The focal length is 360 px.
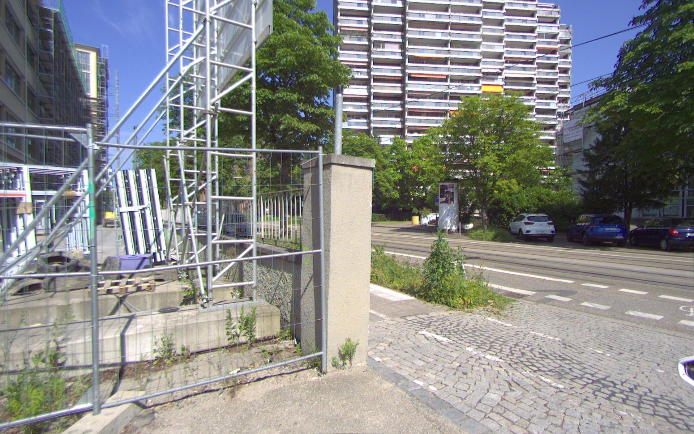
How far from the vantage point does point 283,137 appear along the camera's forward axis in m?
14.1

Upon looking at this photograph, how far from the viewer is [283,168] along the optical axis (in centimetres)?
1519

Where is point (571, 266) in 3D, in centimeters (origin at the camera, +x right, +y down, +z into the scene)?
(642, 130, 1030)

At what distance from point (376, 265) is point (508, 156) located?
17.8m

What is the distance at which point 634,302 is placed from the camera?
21.6 feet

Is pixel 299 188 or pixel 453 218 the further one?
pixel 453 218

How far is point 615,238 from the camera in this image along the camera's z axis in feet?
59.9

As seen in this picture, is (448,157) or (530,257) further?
(448,157)

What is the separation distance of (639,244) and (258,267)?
20.0m

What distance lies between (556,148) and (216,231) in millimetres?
38654

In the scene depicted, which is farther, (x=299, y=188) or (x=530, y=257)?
(x=530, y=257)

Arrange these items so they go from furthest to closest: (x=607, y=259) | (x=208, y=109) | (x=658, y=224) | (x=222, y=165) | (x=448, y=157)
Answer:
(x=448, y=157) > (x=222, y=165) > (x=658, y=224) > (x=607, y=259) > (x=208, y=109)

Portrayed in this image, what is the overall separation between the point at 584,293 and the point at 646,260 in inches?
250

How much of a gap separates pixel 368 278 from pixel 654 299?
5601 mm

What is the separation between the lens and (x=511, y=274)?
30.7 feet

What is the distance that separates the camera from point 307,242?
3474 millimetres

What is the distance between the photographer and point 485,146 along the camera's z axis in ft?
82.6

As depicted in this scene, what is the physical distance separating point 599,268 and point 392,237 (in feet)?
37.9

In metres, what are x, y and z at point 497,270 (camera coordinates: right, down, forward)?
(4.17, 1.37, 10.00)

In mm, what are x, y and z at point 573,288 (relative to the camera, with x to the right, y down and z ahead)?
(4895, 1442, 7768)

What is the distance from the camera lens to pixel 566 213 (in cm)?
2527

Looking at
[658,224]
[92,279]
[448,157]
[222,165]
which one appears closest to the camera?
[92,279]

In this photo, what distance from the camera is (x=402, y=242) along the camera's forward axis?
18060mm
